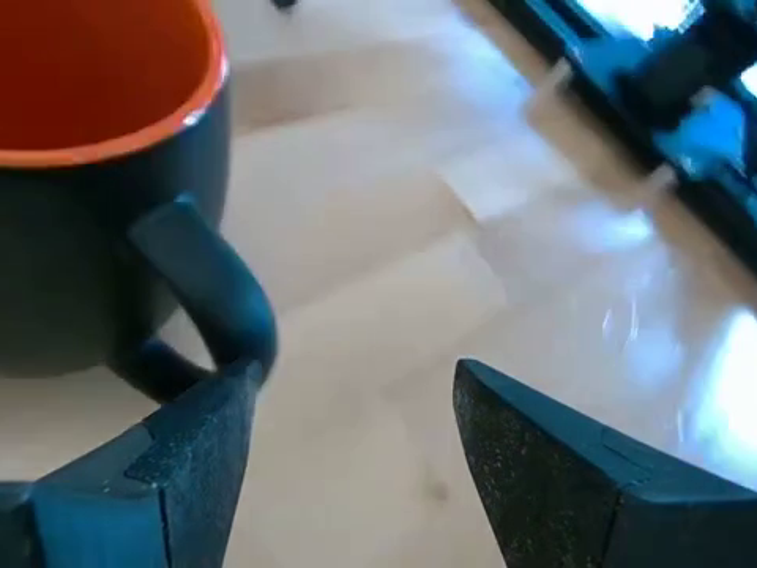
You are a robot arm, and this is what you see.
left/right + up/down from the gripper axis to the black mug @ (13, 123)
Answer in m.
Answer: 0.099 meters to the left; 0.050 meters up
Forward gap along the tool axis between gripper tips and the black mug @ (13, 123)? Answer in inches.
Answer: roughly 2.5 inches
